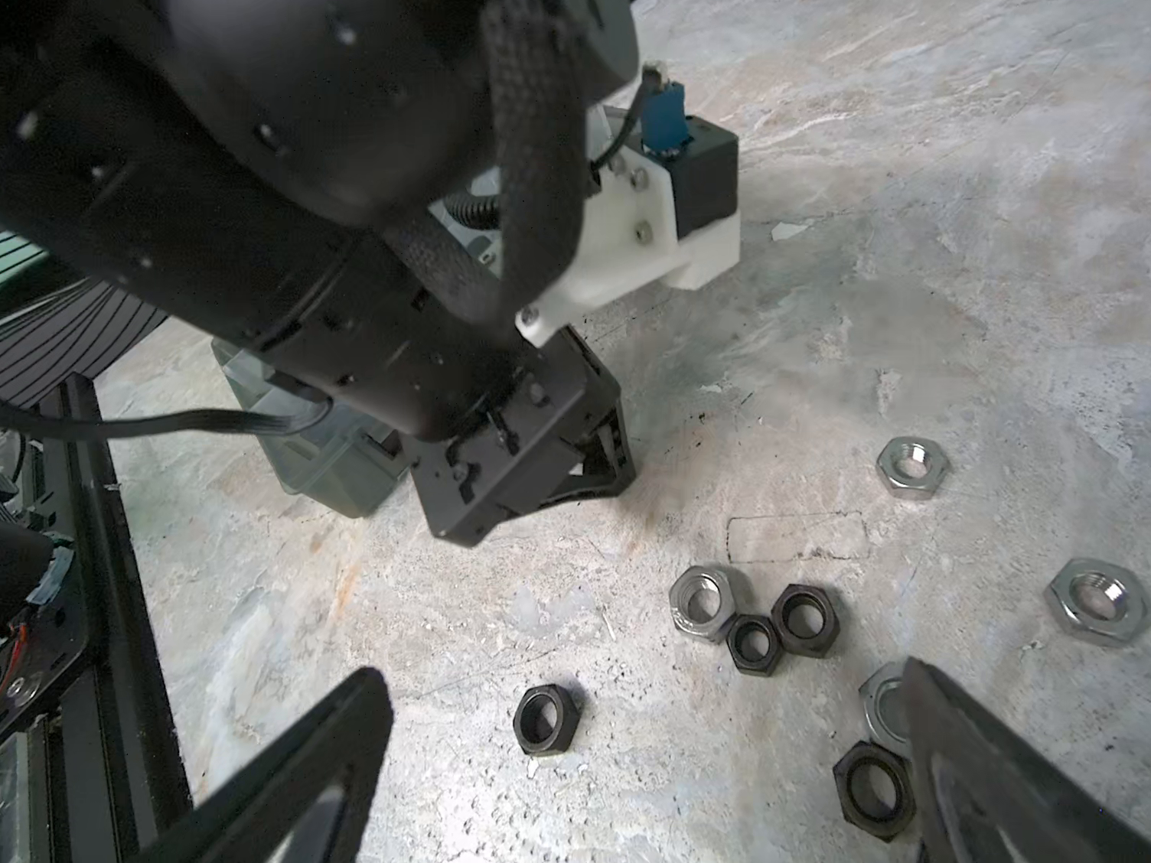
To reach the black nut seen at 544,731, does the silver nut seen at 1095,591 need to go left or right, judging by the image?
(A) right
(B) left
Answer:
B
Is the black nut seen at 544,731 too wide relative to a 2 in gripper opening?
(A) Yes
(B) No
Answer:
B
In the image, to move the black nut seen at 544,731 to the silver nut seen at 1095,591, is the direction down or up?
(A) down
(B) up
Answer:
B
